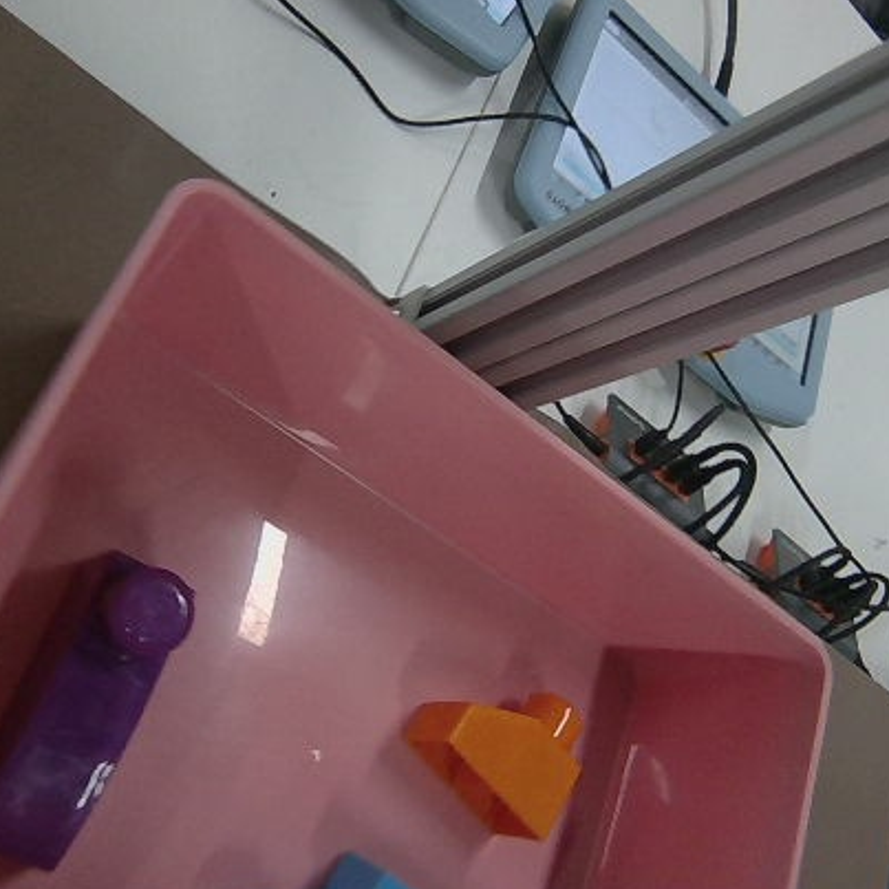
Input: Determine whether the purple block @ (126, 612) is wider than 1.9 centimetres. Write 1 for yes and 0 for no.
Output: 1
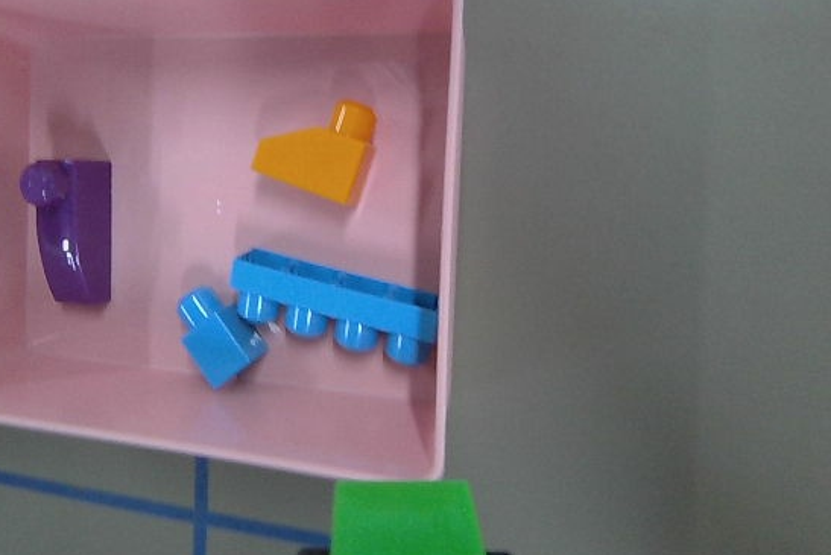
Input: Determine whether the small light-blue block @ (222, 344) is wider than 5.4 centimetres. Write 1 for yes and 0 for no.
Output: 0
